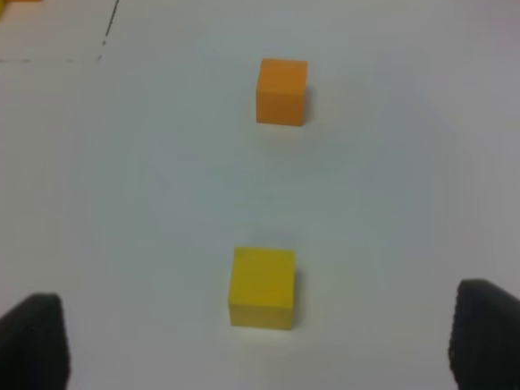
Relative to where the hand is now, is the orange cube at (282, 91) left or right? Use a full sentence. In this image, the orange cube at (282, 91) sits on the gripper's right.
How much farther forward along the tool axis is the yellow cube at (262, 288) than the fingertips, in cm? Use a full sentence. Only counting the approach direction, the yellow cube at (262, 288) is forward of the fingertip plane by 14.3 cm.
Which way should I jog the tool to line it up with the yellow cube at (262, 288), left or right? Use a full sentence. The yellow cube at (262, 288) lies to the gripper's right.
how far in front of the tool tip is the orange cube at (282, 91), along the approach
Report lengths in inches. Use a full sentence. In the pointing direction, the distance still to close between the jaws and the orange cube at (282, 91) is 10.4 in.
